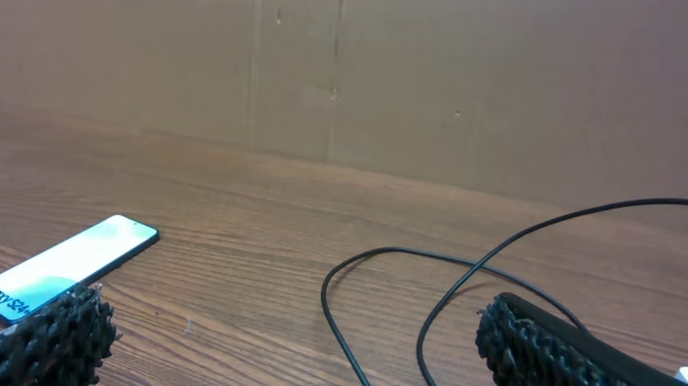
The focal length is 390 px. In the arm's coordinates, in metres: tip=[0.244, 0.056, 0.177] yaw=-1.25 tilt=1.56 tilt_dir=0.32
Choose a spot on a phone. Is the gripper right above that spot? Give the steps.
Phone: at (76, 261)
Going straight down, the gripper lands: below the picture
Gap right in the picture ≈ -0.218 m
Gap up in the picture ≈ 0.238 m
Picture right, in the arm's axes = (cos(yaw), sin(yaw)) = (cos(-1.25), sin(-1.25)) = (0.315, -0.949)
Picture up, in the arm's axes = (-sin(yaw), cos(yaw)) = (0.949, 0.315)
Move = gap right × picture right + gap up × picture up = -0.218 × (0.315, -0.949) + 0.238 × (0.949, 0.315) = (0.157, 0.282) m
Goal = tip + move = (0.244, 0.056) + (0.157, 0.282) = (0.401, 0.338) m
Length of the move = √(0.157² + 0.282²) = 0.323 m
Lined up (within 0.02 m)? 0.323 ≥ 0.02, so no
